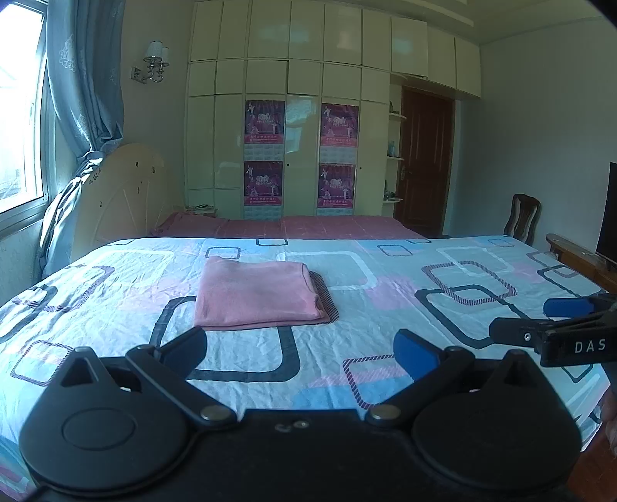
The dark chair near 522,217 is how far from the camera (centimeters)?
223
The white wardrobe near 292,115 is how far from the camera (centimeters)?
254
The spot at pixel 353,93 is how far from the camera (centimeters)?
251
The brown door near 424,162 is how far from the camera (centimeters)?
335
